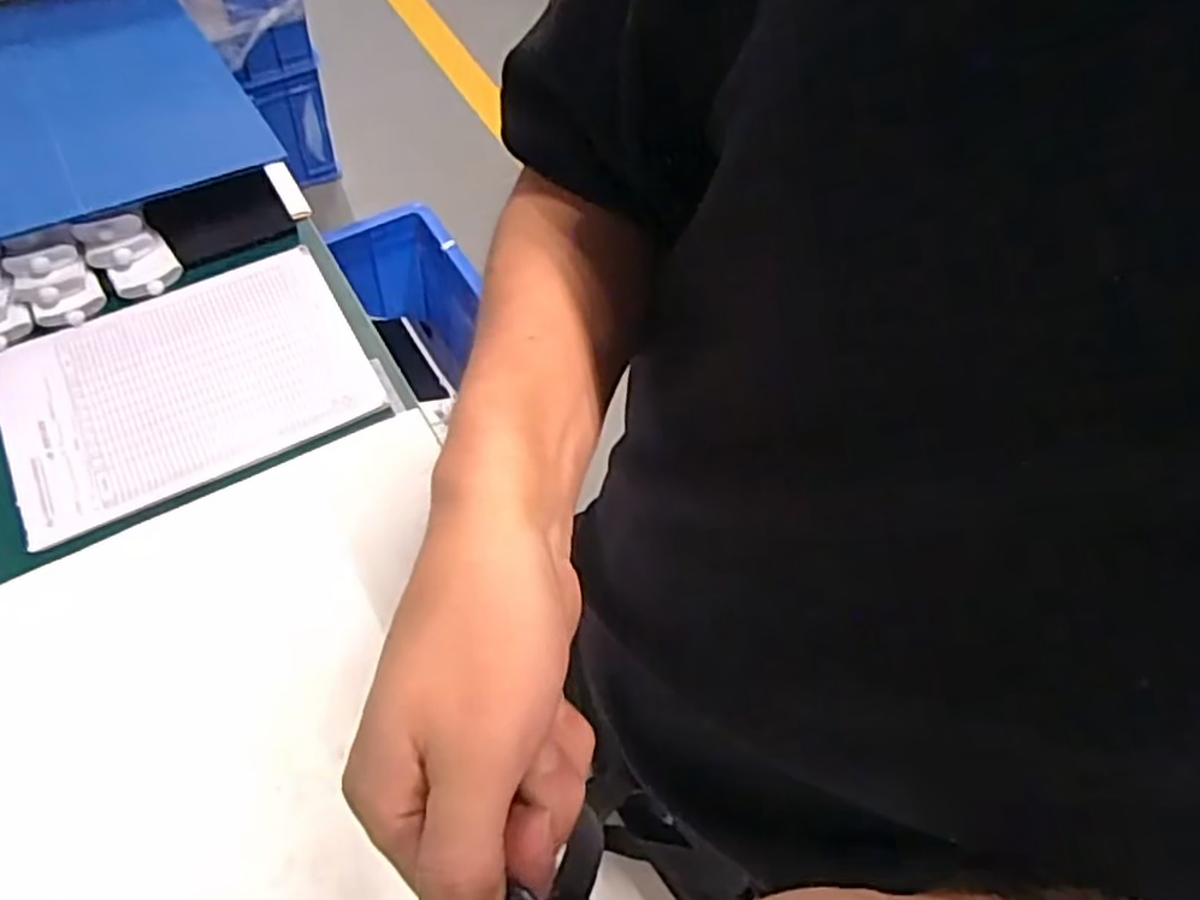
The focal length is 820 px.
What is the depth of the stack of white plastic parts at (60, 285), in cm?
71.0
